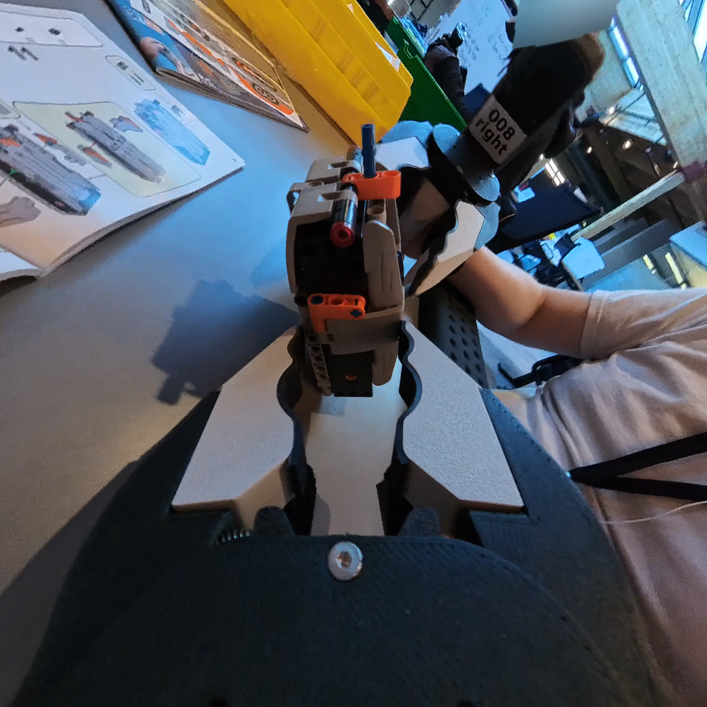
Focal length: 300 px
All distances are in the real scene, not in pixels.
- Euclidean distance the point at <619, 326> to the point at <513, 449>: 43.7 cm.
- camera-to-point at <59, 279> distance: 12.2 cm.
- 3D dist the point at <59, 279> to the point at <293, 367>: 10.6 cm.
- the point at <619, 326> camera range: 38.2 cm.
- which nearer the point at <513, 449> vs the point at <186, 189>: The point at <513, 449>.
- the point at <293, 367> depth value: 10.7 cm.
